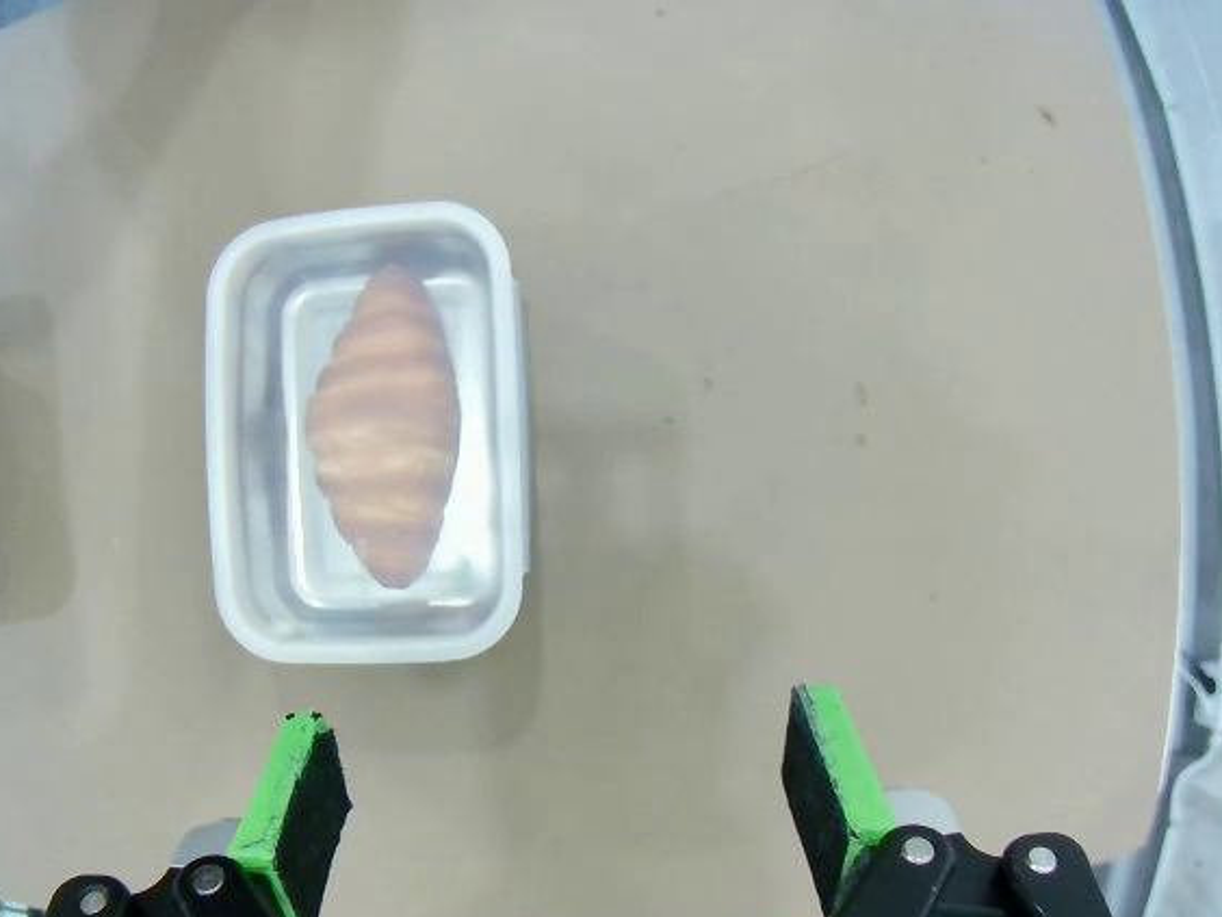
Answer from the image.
The width of the translucent white-rimmed plastic lid at pixel column 300, row 597 is 151 mm.
